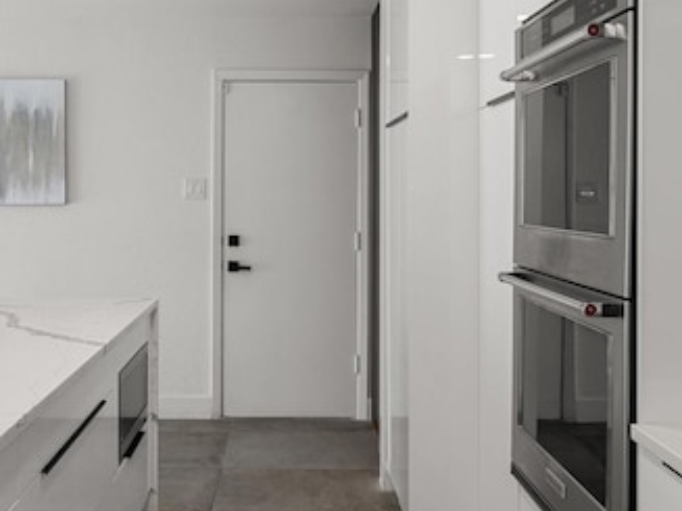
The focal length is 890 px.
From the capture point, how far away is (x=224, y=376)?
5.19m

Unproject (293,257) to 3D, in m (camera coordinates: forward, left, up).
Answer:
(5.17, 0.28, -0.01)

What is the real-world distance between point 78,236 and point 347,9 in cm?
202

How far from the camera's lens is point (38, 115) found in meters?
4.97

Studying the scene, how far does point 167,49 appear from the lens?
16.5 feet

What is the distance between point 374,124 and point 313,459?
75.2 inches

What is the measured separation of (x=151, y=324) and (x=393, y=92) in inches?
54.8

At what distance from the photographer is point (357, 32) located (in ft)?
16.7

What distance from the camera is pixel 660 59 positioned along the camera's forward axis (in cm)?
167

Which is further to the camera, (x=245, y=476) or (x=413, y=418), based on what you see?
(x=245, y=476)

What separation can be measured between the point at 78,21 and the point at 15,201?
110cm

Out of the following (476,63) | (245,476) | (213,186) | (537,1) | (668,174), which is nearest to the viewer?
(668,174)

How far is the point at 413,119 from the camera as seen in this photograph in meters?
3.03

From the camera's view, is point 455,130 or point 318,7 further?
point 318,7

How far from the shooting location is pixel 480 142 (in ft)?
9.73

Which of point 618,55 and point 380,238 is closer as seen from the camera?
point 618,55

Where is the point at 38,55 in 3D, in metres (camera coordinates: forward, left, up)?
(4.98, 1.76, 1.16)

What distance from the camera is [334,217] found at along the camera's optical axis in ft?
17.0

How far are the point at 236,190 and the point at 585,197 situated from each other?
3.39m

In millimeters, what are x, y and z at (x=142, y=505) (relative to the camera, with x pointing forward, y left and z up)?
(3487, 778, -976)

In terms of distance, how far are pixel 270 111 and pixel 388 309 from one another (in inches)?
64.6

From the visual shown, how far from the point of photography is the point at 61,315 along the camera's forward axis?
121 inches

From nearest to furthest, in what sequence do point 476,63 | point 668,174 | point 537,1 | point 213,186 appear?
1. point 668,174
2. point 537,1
3. point 476,63
4. point 213,186
